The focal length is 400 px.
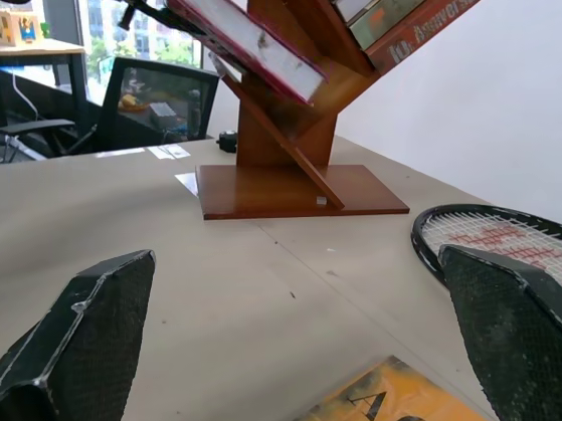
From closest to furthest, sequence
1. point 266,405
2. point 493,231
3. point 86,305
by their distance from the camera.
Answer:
point 86,305
point 266,405
point 493,231

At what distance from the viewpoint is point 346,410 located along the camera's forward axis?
240 mm

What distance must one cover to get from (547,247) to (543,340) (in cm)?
50.9

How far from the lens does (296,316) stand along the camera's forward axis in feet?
1.119

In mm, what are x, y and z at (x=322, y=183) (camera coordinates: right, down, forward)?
(52, -35, 512)

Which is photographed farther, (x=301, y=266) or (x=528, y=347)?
(x=301, y=266)

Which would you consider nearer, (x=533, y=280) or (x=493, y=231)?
(x=533, y=280)

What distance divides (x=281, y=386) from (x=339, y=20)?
1.184 feet

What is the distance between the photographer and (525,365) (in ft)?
0.236

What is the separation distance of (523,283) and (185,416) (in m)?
0.230

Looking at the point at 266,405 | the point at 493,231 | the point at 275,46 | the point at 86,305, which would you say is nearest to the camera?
the point at 86,305

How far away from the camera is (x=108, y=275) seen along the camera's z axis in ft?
0.246

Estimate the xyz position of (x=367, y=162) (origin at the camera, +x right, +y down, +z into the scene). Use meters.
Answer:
(0.154, -0.086, 0.720)

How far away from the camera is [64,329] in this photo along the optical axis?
0.062 metres

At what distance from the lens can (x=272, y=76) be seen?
0.394 m

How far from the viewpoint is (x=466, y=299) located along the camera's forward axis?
0.093 metres

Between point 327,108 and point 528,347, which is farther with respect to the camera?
point 327,108

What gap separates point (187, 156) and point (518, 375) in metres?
0.641

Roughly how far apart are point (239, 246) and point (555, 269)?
350 mm

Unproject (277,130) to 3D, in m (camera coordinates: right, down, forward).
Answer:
(-0.004, -0.101, 0.501)

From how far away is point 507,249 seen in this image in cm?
47.6

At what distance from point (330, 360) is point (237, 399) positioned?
0.079 meters

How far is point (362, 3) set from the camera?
0.424 metres
